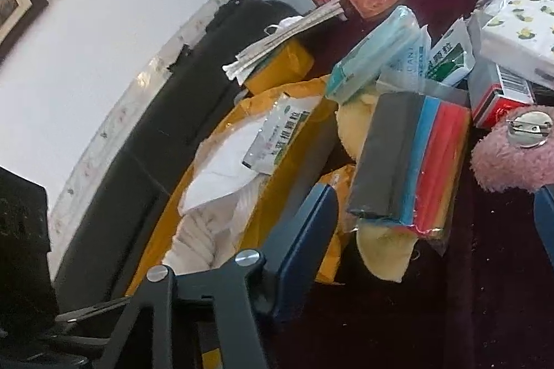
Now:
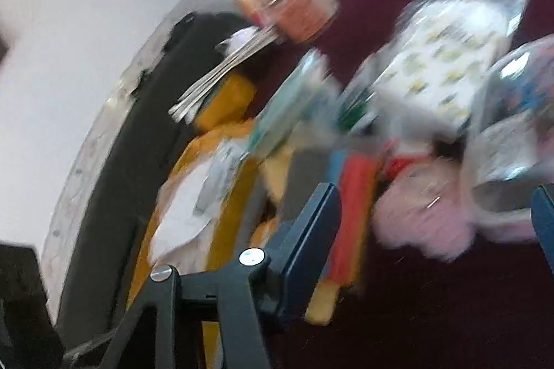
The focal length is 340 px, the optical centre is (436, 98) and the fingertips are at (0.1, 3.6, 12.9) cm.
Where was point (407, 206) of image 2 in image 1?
[513, 148]
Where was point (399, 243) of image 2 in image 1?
[502, 185]
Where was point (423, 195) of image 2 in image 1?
[532, 136]
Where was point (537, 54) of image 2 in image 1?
out of view
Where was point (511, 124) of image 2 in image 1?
out of view
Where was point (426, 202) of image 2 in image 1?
[536, 142]
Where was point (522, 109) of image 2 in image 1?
out of view
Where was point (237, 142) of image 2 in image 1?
[297, 102]
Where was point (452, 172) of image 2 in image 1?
out of view
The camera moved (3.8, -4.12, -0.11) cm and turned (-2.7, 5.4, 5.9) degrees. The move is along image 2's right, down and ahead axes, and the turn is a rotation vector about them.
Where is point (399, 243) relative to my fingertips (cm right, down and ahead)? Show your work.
In image 1: (502, 185)
Lens distortion: too large to triangulate
Depth ≈ 16.3 cm
Right of the camera ≈ -1.9 cm
Down from the camera ≈ 7.5 cm
Offset = (right, down, depth) − fingertips = (-1.9, 7.5, 16.3) − (0.1, 3.6, 12.9) = (-2.0, 3.9, 3.4) cm
Between the fingers? no
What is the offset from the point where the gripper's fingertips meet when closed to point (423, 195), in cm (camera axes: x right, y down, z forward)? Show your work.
In image 1: (532, 136)
Lens distortion: small
With the camera's turn undone = (532, 136) rotated by (2.7, -5.4, -5.9) degrees = (500, 111)
Shift in y = 111 − 195 = -84 px
Pixels from centre = 111 − 98 = 13 px
Depth = (focal length × move down − pixels from centre × move ahead) ÷ shift = (340 × (-4.12) − 13 × (-0.11)) ÷ (-84) = (-1400.8 − (-1.43)) ÷ (-84) = -1399.37 ÷ (-84) = 16.7 cm
Right of the camera = (x − centre x) × depth ÷ focal length = (423 − 436) × 16.7 ÷ 340 = -0.6 cm
Down from the camera = (y − centre y) × depth ÷ focal length = (195 − 98) × 16.7 ÷ 340 = 4.8 cm
Offset = (right, down, depth) − fingertips = (-0.6, 4.8, 16.7) − (0.1, 3.6, 12.9) = (-0.7, 1.2, 3.8) cm
Between the fingers? no
